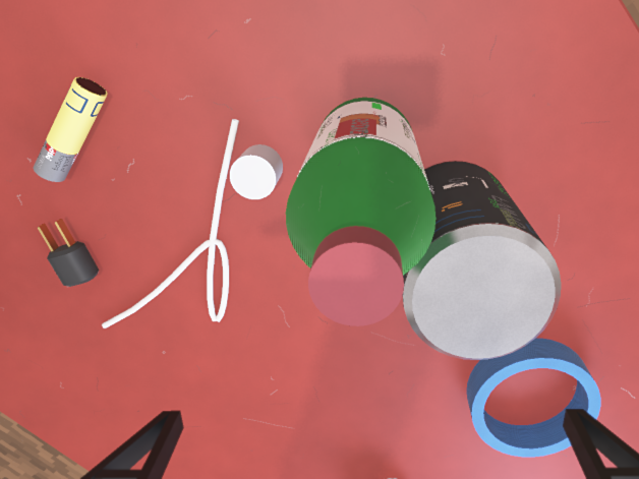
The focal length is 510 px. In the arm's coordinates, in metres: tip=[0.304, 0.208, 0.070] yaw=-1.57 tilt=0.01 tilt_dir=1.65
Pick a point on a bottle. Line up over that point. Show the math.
Bottle: at (361, 203)
Spot straight below the gripper: (373, 271)
Gap right in the image ≈ -0.005 m
Gap up in the image ≈ 0.012 m
Image right, in the arm's axes = (cos(yaw), sin(yaw)) = (cos(-1.57), sin(-1.57)) = (0.001, -1.000)
Image up, in the arm's axes = (-sin(yaw), cos(yaw)) = (1.000, 0.001)
Move = gap right · image right + gap up · image up = -0.005 · (0.001, -1.000) + 0.012 · (1.000, 0.001) = (0.012, 0.005) m
New position = tip + move = (0.304, 0.208) + (0.012, 0.005) = (0.316, 0.213) m
Length of the move = √(0.012² + 0.005²) = 0.013 m
Lined up before the move (within 0.02 m)? 0.013 < 0.02, so yes
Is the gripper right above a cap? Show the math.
Cap: at (256, 172)
Spot straight below the gripper: (373, 271)
Gap right in the image ≈ -0.070 m
Gap up in the image ≈ -0.014 m, after correcting for the viewing angle (in raw pixels, the point is above the landing spot)
Image right, in the arm's axes = (cos(yaw), sin(yaw)) = (cos(-1.57), sin(-1.57)) = (0.001, -1.000)
Image up, in the arm's axes = (-sin(yaw), cos(yaw)) = (1.000, 0.001)
Move = gap right · image right + gap up · image up = -0.070 · (0.001, -1.000) + (-0.014) · (1.000, 0.001) = (-0.014, 0.070) m
New position = tip + move = (0.304, 0.208) + (-0.014, 0.070) = (0.290, 0.278) m
Length of the move = √((-0.014)² + 0.070²) = 0.071 m
Lined up (within 0.02 m)? 0.071 ≥ 0.02, so no
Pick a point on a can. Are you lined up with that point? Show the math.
Can: at (479, 270)
Spot straight below the gripper: (373, 271)
Gap right in the image ≈ 0.047 m
Gap up in the image ≈ -0.034 m
Image right, in the arm's axes = (cos(yaw), sin(yaw)) = (cos(-1.57), sin(-1.57)) = (0.001, -1.000)
Image up, in the arm's axes = (-sin(yaw), cos(yaw)) = (1.000, 0.001)
Move = gap right · image right + gap up · image up = 0.047 · (0.001, -1.000) + (-0.034) · (1.000, 0.001) = (-0.034, -0.047) m
New position = tip + move = (0.304, 0.208) + (-0.034, -0.047) = (0.270, 0.161) m
Length of the move = √((-0.034)² + (-0.047)²) = 0.058 m
Lined up (within 0.02 m)? 0.058 ≥ 0.02, so no
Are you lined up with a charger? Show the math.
Charger: at (69, 256)
Spot straight below the gripper: (373, 271)
Gap right in the image ≈ -0.200 m
Gap up in the image ≈ -0.074 m, after correcting for the viewing angle (in raw pixels, the point is above the landing spot)
Image right, in the arm's axes = (cos(yaw), sin(yaw)) = (cos(-1.57), sin(-1.57)) = (0.001, -1.000)
Image up, in the arm's axes = (-sin(yaw), cos(yaw)) = (1.000, 0.001)
Move = gap right · image right + gap up · image up = -0.200 · (0.001, -1.000) + (-0.074) · (1.000, 0.001) = (-0.074, 0.200) m
New position = tip + move = (0.304, 0.208) + (-0.074, 0.200) = (0.230, 0.408) m
Length of the move = √((-0.074)² + 0.200²) = 0.213 m
Lined up (within 0.02 m)? 0.213 ≥ 0.02, so no
